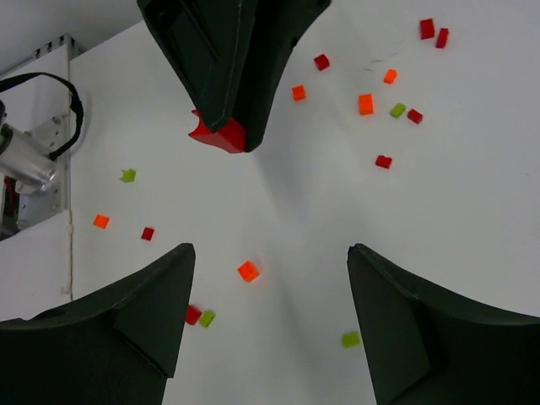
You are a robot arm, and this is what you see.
<question>how far to the small red plastic brick @ (194,314) from the fingertips</question>
<answer>247 mm.</answer>
<question>In the approach direction, what's the distance between the fingertips and the green brick @ (398,110)?</question>
<answer>253 mm.</answer>
<question>How far should the hand move laterally to line up with the green brick @ (398,110)?</question>
<answer>Right: 147 mm.</answer>
